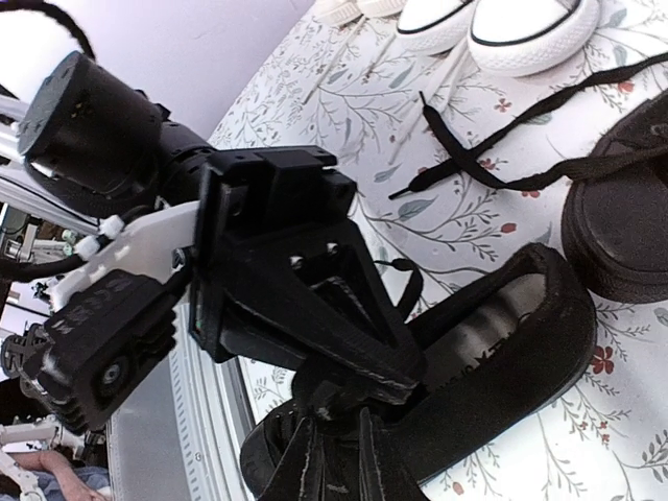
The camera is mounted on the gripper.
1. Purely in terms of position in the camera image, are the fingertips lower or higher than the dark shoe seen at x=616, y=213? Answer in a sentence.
In the camera image, the fingertips appear lower than the dark shoe seen at x=616, y=213.
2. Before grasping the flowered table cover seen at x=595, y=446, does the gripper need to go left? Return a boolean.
false
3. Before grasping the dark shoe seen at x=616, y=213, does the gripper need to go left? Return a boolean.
false
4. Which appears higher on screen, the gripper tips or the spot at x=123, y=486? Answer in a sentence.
The gripper tips are higher in the image.
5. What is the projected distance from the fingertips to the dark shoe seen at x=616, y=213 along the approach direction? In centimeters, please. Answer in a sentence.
Counting only the direction the gripper points, the dark shoe seen at x=616, y=213 is ahead of the jaw tips by 4.1 centimeters.
